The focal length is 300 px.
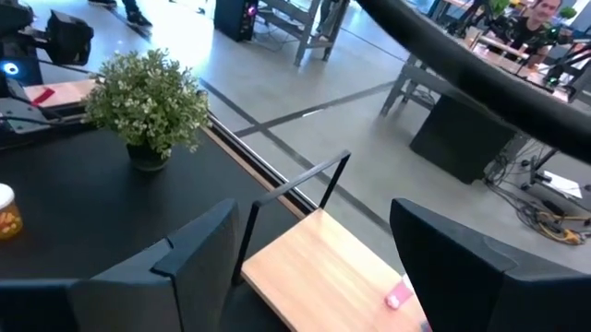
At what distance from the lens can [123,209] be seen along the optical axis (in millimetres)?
491

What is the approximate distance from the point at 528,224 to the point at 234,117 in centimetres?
246.0

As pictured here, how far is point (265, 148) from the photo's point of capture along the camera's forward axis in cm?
214.8

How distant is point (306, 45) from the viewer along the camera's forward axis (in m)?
3.495

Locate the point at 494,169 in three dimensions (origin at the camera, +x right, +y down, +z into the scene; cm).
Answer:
(173.9, 4.5, 259.0)

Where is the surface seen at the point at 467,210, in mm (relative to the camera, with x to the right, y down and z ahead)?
(1321, 355, 2275)

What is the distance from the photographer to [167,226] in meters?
0.492

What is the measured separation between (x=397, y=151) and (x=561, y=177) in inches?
63.03

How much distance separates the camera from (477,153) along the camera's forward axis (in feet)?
7.853

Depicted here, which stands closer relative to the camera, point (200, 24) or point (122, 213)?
point (122, 213)

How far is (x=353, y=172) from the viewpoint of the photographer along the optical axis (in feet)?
7.298

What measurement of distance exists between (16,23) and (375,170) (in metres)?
2.212

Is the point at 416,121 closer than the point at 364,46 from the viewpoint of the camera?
Yes

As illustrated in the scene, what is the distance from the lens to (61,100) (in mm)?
617

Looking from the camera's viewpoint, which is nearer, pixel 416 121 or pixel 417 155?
pixel 417 155

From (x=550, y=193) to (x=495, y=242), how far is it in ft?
11.144

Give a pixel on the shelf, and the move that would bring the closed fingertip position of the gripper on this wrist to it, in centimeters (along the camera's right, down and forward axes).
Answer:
(322, 267), offset (3.3, 14.0, 35.0)

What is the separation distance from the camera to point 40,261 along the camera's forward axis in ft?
1.302
